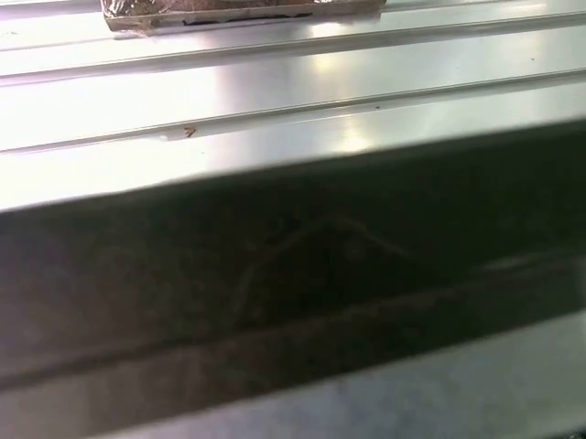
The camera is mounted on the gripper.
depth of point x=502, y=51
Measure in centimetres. 22.1 cm
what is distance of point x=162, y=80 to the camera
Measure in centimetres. 18.7 cm
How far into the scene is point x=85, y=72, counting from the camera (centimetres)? 18.2 cm
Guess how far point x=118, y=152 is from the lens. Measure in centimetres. 18.2 cm
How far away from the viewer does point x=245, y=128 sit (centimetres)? 19.3 cm
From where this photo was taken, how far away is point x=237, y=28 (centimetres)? 19.9 cm
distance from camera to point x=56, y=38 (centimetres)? 18.3 cm
